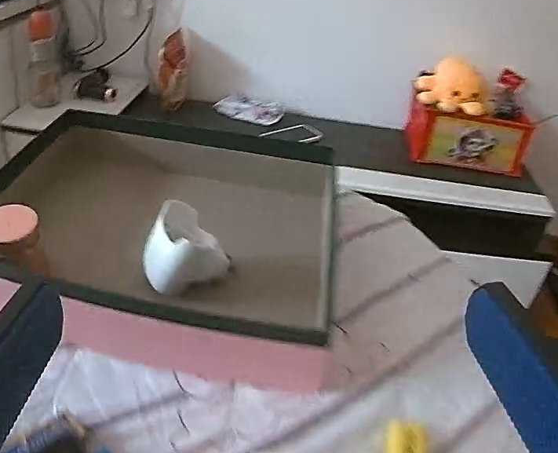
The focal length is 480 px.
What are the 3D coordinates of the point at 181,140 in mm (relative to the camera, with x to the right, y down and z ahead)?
(-95, -82, 461)

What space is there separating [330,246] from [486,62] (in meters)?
1.170

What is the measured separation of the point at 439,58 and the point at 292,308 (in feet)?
3.808

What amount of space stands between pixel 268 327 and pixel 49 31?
112.1cm

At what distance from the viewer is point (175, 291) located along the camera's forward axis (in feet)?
1.107

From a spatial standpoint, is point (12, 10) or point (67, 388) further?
point (12, 10)

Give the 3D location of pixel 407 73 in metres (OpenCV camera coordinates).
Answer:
(0.375, -0.431, 1.312)

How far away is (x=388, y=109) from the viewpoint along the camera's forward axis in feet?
4.534

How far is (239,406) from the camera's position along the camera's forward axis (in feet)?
0.937

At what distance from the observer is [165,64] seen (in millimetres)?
1249

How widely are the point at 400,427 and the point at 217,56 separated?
1256 millimetres

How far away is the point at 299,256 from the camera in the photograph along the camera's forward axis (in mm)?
403

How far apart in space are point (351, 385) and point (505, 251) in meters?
1.031

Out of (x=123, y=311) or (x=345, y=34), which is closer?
(x=123, y=311)

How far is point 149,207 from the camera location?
43.1 cm

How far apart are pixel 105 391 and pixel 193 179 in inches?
9.87

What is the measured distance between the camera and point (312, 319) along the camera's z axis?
0.345 m

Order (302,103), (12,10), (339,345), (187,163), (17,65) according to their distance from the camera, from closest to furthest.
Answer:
(339,345), (187,163), (12,10), (17,65), (302,103)

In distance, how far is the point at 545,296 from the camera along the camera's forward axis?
143.9 centimetres

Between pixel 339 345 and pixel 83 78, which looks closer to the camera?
pixel 339 345

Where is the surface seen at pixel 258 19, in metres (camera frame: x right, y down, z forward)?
(-0.055, -0.574, 1.263)

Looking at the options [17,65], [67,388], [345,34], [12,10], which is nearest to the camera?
[67,388]

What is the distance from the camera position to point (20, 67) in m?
1.122
